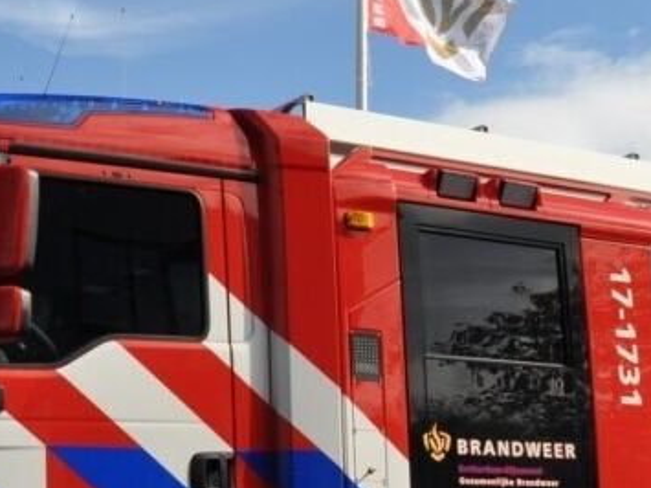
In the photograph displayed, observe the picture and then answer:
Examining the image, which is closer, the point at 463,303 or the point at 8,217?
the point at 8,217

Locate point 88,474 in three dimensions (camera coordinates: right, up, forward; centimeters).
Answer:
(-92, -90, 655)

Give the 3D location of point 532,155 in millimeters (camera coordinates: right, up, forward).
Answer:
(1071, 459, 8637)

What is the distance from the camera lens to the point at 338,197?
7.37m

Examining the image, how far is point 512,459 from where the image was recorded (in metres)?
7.66

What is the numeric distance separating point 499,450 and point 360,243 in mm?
1166

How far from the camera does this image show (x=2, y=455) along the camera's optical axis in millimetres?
6393

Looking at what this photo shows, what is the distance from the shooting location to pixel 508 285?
7.91 m

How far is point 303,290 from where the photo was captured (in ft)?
23.5

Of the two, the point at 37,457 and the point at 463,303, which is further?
the point at 463,303

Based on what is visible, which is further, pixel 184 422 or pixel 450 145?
pixel 450 145

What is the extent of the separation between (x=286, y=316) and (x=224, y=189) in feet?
1.98

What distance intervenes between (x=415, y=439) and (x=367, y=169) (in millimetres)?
1222

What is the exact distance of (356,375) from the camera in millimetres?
7216

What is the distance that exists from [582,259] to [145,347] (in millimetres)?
2467

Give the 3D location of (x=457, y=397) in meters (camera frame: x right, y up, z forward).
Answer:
(0.60, -0.69, 7.56)

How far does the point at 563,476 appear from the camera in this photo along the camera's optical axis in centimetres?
781

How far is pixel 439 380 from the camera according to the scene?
24.7 ft

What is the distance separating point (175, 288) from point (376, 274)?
0.97 m

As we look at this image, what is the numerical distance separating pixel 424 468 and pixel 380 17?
1278 centimetres

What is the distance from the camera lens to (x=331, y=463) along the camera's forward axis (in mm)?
7052
